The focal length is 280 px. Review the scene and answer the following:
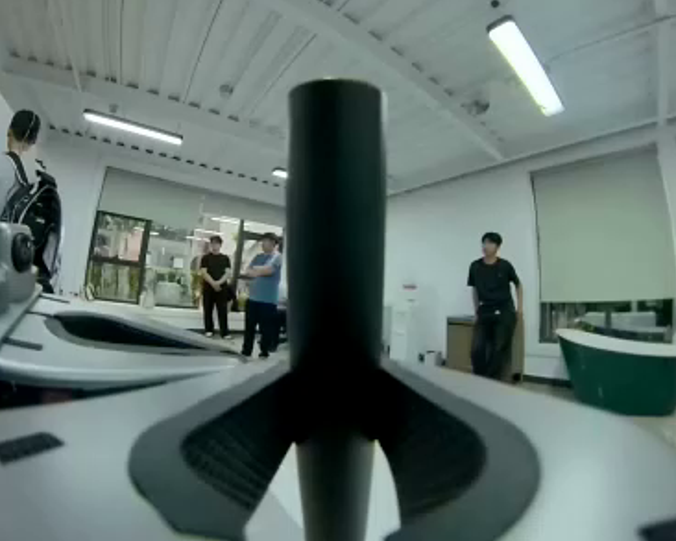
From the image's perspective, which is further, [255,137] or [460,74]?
[255,137]

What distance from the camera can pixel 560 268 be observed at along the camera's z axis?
8.462ft

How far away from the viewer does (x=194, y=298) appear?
4.38 m

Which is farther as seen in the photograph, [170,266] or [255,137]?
[170,266]

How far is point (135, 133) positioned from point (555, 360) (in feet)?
19.13

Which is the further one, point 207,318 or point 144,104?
point 207,318

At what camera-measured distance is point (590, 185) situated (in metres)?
2.28

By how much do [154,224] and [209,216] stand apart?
3.011ft

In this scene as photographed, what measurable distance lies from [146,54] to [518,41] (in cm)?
284.2

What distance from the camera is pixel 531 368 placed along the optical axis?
272.7cm

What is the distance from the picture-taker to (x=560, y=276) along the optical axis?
258.5 centimetres

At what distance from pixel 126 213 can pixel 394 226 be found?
168.77 inches

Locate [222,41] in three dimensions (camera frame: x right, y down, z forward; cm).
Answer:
(-91.4, -171.6, 158.9)

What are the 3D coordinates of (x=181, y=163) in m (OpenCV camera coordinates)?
(-2.533, -1.642, 3.888)

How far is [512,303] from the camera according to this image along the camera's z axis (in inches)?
91.62

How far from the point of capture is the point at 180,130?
2.93 meters

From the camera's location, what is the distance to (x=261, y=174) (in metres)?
4.35

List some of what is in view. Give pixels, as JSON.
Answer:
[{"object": "black shower head handle", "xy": [340, 263]}]
